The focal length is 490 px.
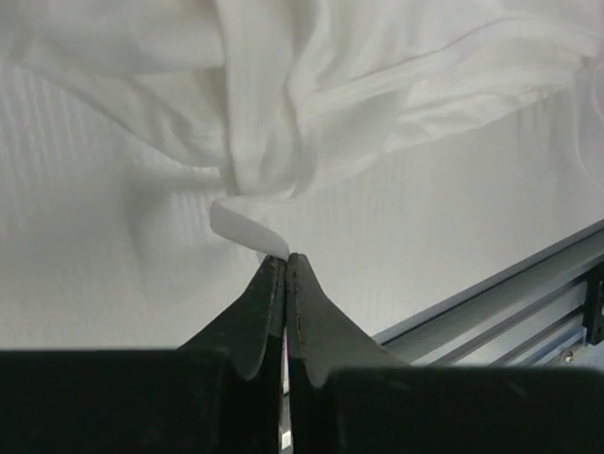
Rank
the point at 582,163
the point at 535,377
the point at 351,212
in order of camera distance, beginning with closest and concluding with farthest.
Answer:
the point at 535,377 < the point at 351,212 < the point at 582,163

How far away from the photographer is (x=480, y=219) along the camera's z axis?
291 mm

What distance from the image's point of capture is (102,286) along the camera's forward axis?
0.558 ft

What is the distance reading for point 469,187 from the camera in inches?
10.84

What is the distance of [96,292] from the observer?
0.555 feet

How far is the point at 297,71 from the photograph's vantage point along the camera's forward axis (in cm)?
16.3

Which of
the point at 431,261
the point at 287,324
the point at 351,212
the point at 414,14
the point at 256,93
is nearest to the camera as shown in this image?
the point at 287,324

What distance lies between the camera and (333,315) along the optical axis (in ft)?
0.316

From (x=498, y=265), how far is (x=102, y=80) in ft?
0.869

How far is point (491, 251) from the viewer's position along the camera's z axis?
1.014 feet

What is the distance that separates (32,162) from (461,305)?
0.834ft

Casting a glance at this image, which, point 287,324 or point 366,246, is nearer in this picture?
point 287,324

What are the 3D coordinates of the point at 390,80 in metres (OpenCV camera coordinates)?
(0.034, -0.057, 0.187)

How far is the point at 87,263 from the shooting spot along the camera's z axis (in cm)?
16.4

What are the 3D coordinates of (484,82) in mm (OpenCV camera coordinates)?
(86, -68, 228)

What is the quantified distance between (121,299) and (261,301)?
94 mm

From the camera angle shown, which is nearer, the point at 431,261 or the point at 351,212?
the point at 351,212

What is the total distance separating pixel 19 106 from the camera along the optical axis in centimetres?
13.8

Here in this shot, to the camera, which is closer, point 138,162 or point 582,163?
point 138,162

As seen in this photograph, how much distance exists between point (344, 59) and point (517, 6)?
3.74 inches

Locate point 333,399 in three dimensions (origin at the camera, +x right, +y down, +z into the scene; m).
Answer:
(0.002, 0.013, 0.036)

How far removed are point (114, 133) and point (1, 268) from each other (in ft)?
0.181

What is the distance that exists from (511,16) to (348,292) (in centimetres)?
14.7
